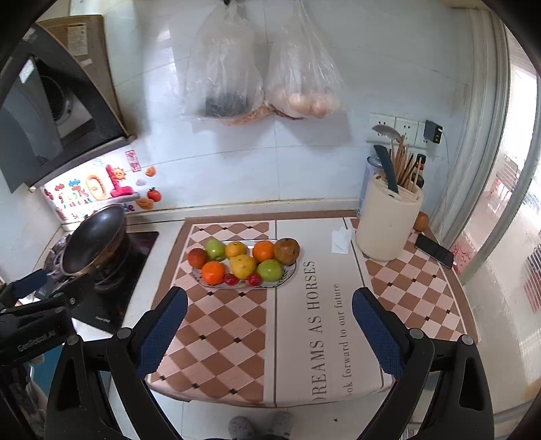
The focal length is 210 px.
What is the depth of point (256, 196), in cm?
68.0
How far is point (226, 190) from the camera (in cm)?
66.2
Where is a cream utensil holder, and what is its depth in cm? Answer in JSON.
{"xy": [389, 222], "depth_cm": 44.5}
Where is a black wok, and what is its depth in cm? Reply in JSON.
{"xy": [95, 240], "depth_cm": 57.3}
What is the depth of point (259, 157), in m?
0.582
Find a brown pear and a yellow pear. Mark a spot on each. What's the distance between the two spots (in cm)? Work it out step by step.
Brown pear: at (287, 251), depth ≈ 48.9 cm
Yellow pear: at (242, 266), depth ≈ 48.5 cm
Difference across the image ≈ 11.0 cm
Depth difference = 48.9 − 48.5 = 0.4 cm
Straight-line distance = √(difference across the image² + depth difference²) = √(11.0² + 0.4²) = 11.0 cm
